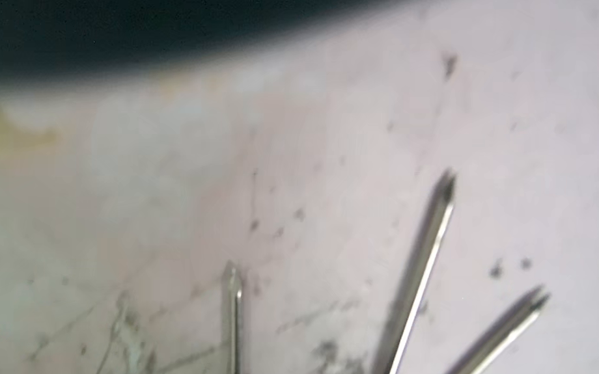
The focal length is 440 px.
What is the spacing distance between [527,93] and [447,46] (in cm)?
1.9

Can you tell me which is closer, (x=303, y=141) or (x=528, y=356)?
(x=303, y=141)

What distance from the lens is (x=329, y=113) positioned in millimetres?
85

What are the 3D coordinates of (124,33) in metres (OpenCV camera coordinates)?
(-0.031, -0.025, 0.073)

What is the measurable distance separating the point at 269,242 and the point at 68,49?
0.051m

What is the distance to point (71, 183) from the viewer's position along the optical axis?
7.7 centimetres

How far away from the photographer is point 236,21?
0.251 feet

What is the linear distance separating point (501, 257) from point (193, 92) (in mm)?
72

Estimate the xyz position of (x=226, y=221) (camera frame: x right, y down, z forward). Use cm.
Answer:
(-1.5, 0.6, 8.6)

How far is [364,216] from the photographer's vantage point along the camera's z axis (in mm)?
92

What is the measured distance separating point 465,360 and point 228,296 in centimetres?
5.6

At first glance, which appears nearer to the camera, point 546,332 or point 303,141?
point 303,141

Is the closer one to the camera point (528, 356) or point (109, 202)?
point (109, 202)

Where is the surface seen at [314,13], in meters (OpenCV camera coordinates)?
(0.002, -0.029, 0.079)

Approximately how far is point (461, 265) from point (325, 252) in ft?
0.097

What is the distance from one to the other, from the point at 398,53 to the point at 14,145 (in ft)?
0.238

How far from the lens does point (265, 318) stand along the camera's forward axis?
93 mm

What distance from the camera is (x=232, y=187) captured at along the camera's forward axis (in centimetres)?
8.4

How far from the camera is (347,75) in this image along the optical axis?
8.3 cm

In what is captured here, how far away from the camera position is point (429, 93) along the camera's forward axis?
3.45 inches

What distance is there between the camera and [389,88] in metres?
0.086
